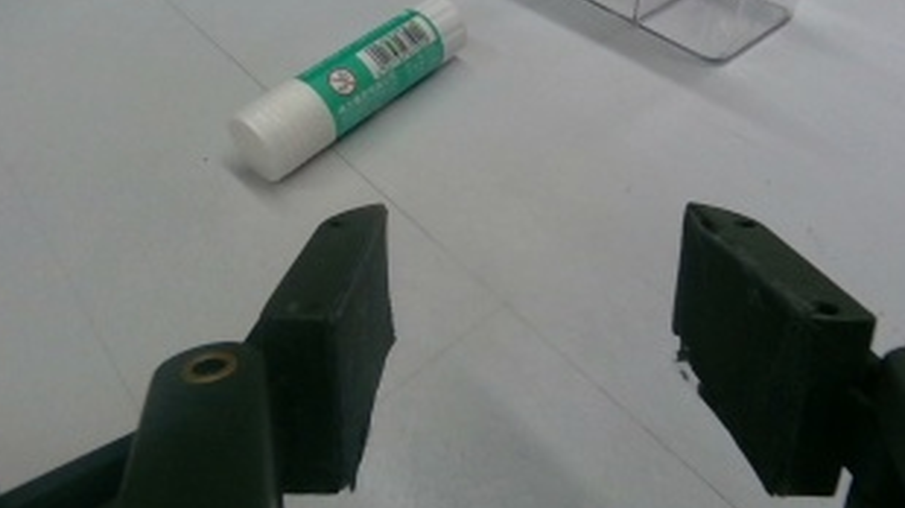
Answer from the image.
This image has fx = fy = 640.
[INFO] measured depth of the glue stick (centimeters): 21.1
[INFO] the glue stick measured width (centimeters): 2.4
